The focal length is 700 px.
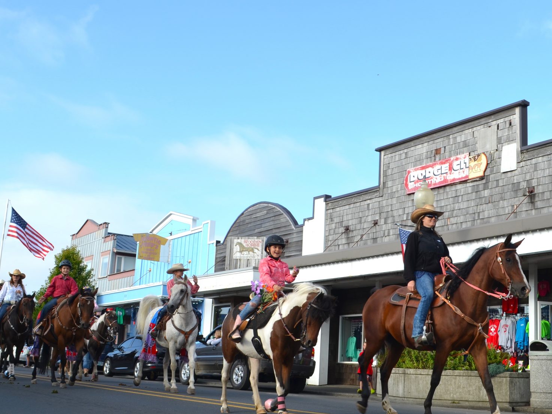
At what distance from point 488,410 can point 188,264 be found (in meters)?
25.5

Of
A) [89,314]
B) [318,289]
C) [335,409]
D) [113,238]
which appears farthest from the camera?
[113,238]

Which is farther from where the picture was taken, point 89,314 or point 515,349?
point 515,349

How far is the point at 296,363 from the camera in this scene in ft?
62.1

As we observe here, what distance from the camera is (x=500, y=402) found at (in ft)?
48.1

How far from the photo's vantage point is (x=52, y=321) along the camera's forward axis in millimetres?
15683

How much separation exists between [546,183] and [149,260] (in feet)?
83.4

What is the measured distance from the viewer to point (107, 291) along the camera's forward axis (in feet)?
158

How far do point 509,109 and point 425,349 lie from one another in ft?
43.6

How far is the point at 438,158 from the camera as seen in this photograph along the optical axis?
23026mm

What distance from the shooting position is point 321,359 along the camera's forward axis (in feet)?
82.7

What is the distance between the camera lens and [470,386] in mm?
15182

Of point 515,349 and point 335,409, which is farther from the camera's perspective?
point 515,349

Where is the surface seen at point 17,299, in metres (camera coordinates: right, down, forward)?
(-6.59, 2.35, 17.71)

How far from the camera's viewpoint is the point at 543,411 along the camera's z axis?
14.2 m

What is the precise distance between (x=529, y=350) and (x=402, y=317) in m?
6.94

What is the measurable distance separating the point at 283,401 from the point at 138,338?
16.8m

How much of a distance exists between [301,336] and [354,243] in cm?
1676

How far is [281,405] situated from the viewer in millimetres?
8656

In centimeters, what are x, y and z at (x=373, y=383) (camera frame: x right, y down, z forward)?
(251, 456, 1809)

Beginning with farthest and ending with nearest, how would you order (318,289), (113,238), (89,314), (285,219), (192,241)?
(113,238) → (192,241) → (285,219) → (89,314) → (318,289)

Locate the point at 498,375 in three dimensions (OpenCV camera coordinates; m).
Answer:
(4.66, 3.53, 14.70)

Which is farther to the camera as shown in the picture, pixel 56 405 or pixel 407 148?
pixel 407 148
